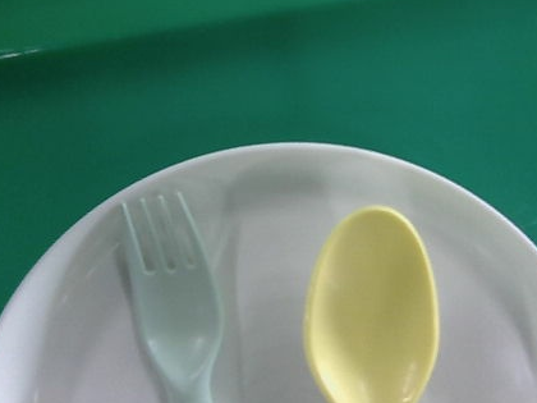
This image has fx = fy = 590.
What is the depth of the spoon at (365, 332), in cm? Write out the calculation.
Real span ≈ 3.3 cm
Edges: (304, 332), (437, 332)
Apparent span = 437 − 304 = 133 px
Distance from the camera = focal length × real span ÷ apparent span = 590 × 3.3 ÷ 133 = 14.6 cm
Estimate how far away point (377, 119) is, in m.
0.186
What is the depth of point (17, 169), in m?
0.182
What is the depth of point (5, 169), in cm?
18.2
